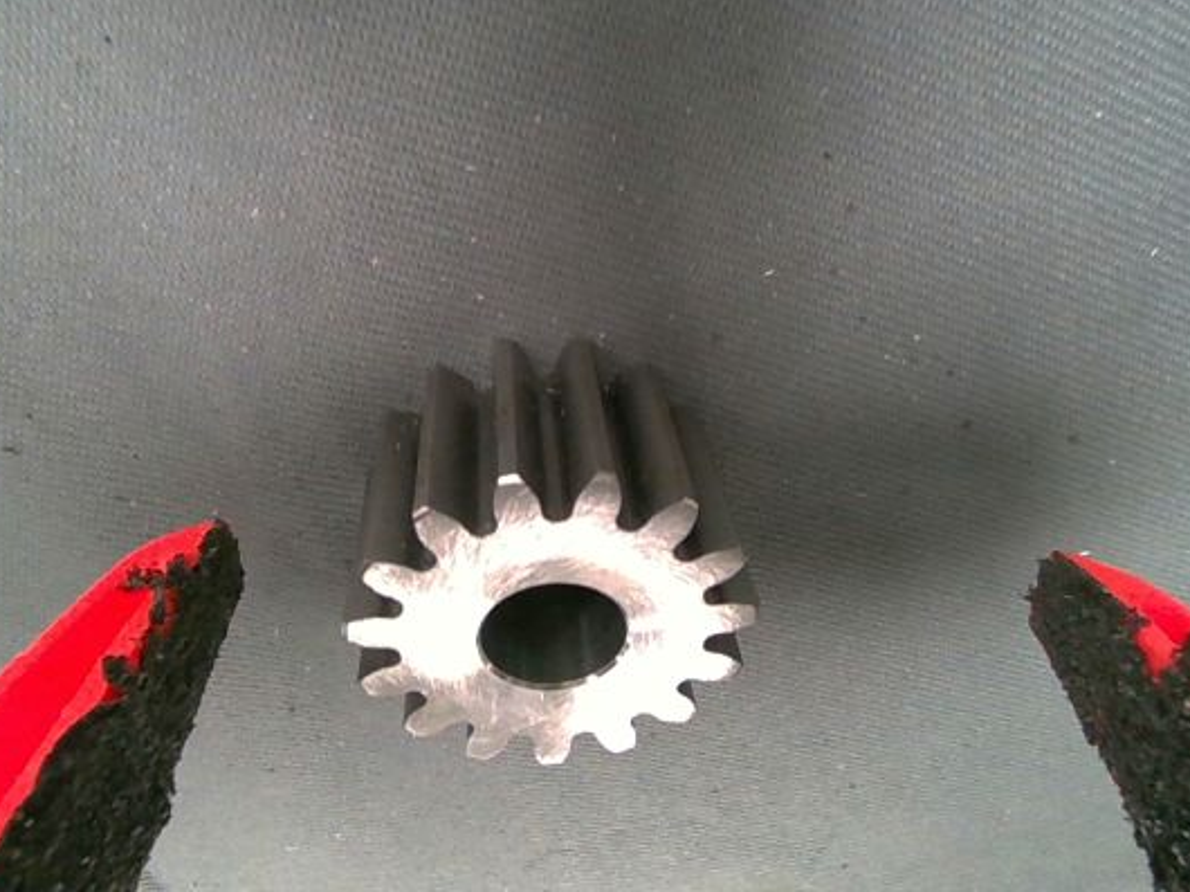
**i wonder if the gear @ (580, 634) is wider than 9 centimeters
A) No
B) Yes**
A)

**Estimate the camera's range to the gear @ (580, 634).
A) 9.4 centimeters
B) 5.1 centimeters
C) 17.1 centimeters**
A)

